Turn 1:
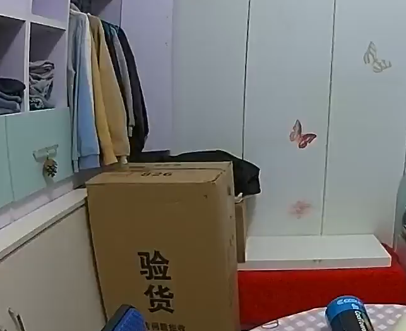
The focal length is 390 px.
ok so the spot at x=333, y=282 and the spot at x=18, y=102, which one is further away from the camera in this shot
spot at x=333, y=282

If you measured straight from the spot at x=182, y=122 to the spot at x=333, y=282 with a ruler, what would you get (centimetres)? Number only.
99

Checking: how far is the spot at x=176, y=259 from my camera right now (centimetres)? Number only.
118

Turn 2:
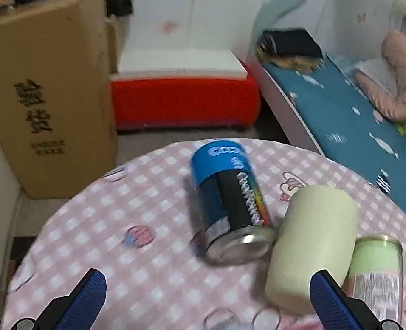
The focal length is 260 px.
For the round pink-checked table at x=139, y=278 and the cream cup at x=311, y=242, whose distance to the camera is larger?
round pink-checked table

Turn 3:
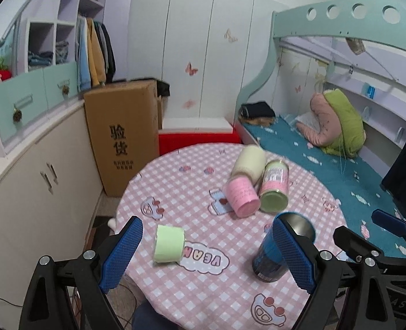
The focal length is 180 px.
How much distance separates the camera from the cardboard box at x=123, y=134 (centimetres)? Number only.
102

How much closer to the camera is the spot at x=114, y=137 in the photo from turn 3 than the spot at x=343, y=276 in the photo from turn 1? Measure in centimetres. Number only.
43

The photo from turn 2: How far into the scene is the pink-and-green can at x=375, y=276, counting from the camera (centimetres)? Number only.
18

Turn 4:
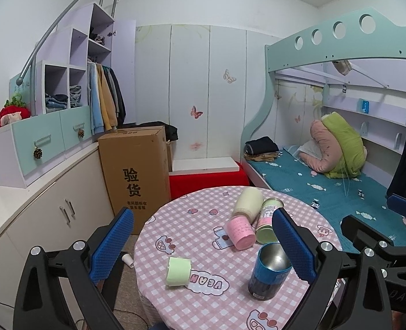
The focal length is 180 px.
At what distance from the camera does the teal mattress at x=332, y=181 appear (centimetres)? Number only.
122

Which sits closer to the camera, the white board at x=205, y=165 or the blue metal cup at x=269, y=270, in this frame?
blue metal cup

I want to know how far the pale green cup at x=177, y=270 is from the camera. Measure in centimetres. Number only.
28

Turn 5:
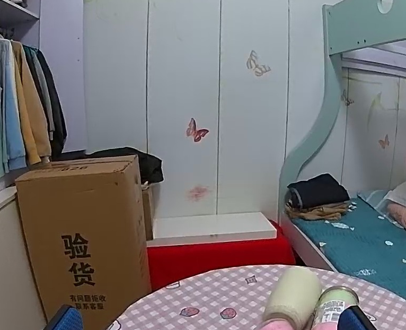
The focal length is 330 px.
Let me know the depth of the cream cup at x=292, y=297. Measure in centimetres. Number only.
43

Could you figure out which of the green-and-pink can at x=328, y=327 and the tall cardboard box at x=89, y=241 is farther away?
tall cardboard box

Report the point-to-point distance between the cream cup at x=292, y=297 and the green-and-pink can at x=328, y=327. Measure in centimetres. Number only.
8

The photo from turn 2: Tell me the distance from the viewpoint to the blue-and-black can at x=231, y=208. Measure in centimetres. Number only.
22

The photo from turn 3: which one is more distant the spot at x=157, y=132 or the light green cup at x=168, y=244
spot at x=157, y=132

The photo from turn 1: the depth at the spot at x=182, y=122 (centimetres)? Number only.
182

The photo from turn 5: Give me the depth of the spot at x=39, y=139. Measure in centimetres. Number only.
127

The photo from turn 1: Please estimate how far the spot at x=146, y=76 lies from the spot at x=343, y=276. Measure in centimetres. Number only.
122

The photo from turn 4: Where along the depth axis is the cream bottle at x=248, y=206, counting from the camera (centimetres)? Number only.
46

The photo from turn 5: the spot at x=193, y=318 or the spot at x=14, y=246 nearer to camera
spot at x=193, y=318

